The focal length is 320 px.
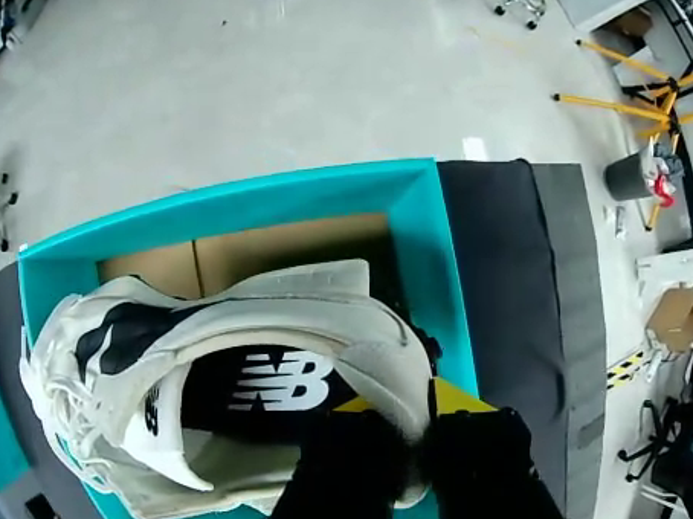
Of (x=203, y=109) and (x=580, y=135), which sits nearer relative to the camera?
(x=203, y=109)

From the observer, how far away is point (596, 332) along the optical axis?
1.193 feet

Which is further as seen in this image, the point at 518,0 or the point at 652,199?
the point at 652,199

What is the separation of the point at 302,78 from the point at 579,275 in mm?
1189

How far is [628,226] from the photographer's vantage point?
1234mm

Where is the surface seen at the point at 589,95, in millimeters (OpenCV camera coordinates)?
(1326, -973, 1259)

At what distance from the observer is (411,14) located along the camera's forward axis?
3.903 ft

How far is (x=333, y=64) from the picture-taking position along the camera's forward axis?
3.760 feet

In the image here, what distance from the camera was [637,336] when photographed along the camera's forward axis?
3.993 ft

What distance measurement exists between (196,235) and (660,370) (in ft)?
8.02

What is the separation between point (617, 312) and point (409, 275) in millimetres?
1630

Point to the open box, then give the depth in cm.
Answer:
(425, 238), 23.2 cm

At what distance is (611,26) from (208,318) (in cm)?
284.3

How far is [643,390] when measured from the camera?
1208 millimetres

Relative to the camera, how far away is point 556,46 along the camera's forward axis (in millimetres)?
1258

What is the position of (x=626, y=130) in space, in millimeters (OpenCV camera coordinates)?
(1646, -823, 1275)

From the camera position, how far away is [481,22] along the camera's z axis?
122.2cm

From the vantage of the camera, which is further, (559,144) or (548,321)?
(559,144)
